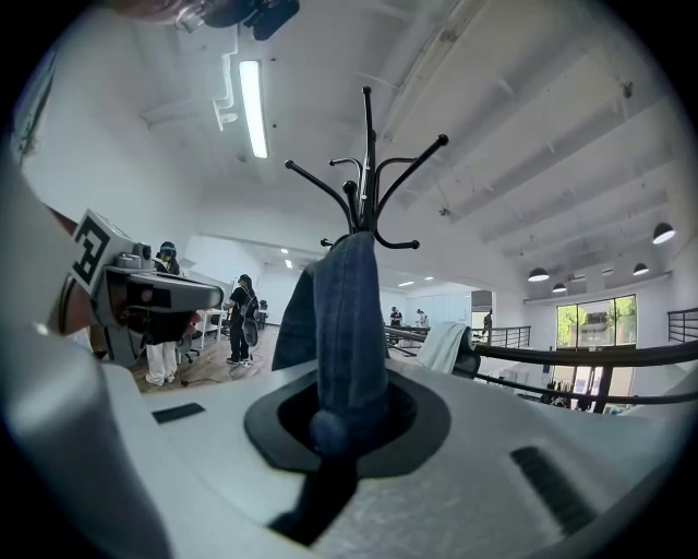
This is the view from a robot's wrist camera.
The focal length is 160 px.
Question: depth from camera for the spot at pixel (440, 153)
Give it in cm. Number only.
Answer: 201

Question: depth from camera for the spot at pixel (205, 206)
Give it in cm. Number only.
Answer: 247

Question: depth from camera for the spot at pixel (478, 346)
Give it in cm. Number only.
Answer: 98

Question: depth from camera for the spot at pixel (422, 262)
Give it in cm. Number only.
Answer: 368

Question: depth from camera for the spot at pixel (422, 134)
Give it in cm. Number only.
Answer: 176

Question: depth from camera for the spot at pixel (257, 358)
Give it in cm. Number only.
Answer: 297

